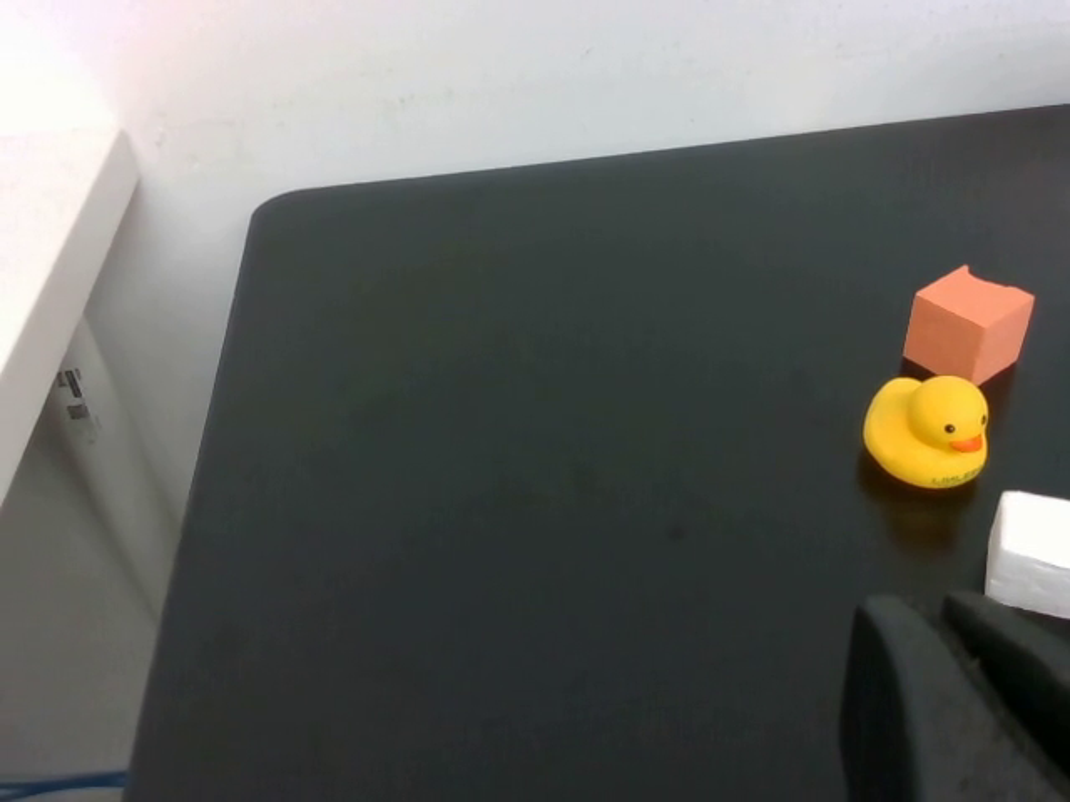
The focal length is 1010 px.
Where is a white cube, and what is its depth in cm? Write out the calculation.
Pixel: (1029, 553)
Edge pixels: (1027, 493), (1027, 609)
Size in the image = 609 − 493 = 116 px
Actual size ≈ 4.5 cm
Depth = focal length × actual size / size in the image = 1010 × 4.5 / 116 = 39.2 cm
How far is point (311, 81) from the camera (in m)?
0.669
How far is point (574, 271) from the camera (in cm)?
59.6
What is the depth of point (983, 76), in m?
0.710
